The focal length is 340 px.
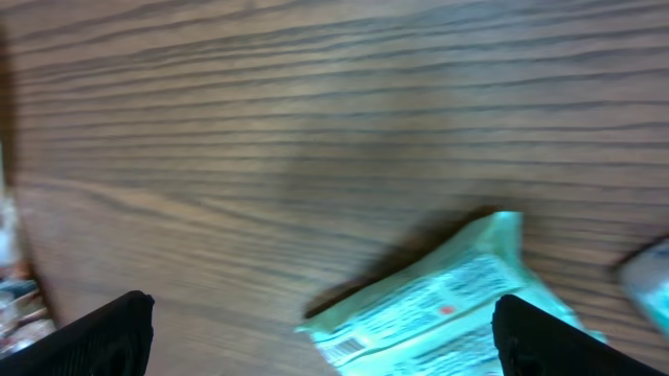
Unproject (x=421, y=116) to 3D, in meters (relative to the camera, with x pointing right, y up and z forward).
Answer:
(0.042, 0.032, 0.157)

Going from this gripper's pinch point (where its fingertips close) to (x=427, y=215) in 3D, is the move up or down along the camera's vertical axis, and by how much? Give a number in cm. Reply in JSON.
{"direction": "up", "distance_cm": 2.0}

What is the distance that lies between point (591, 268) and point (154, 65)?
241 millimetres

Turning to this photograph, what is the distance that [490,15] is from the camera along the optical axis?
0.141 meters

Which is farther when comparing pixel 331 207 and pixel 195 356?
pixel 195 356

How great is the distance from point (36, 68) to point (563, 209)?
0.292m

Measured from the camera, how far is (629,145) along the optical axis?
14.3 centimetres

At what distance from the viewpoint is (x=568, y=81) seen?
0.141m

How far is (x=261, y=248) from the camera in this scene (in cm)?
19.4

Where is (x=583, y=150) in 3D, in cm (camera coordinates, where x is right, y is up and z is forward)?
(11.0, 1.5, 14.7)

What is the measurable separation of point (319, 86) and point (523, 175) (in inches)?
4.08

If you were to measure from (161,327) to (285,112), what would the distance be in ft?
0.560

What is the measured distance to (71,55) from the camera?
0.188 metres

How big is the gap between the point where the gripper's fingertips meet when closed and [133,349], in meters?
0.052

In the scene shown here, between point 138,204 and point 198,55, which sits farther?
point 138,204

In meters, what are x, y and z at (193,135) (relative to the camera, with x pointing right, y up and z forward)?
(-0.075, 0.028, 0.184)

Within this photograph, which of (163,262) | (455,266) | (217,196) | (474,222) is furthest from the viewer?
(163,262)

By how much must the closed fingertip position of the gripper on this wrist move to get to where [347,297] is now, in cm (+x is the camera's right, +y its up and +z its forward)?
(0.9, -2.7, 9.5)

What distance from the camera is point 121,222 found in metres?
0.211

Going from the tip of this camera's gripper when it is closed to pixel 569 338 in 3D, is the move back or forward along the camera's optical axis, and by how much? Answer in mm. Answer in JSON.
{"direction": "back", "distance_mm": 27}

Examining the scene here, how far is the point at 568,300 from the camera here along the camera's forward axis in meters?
0.165

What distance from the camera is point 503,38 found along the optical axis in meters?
0.142

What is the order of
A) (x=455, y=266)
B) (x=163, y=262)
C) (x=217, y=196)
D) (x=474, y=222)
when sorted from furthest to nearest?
1. (x=163, y=262)
2. (x=217, y=196)
3. (x=474, y=222)
4. (x=455, y=266)

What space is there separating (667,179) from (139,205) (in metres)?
0.266

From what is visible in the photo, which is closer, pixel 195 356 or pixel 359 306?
pixel 359 306

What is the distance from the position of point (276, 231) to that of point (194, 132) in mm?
70

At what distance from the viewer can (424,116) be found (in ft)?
0.515
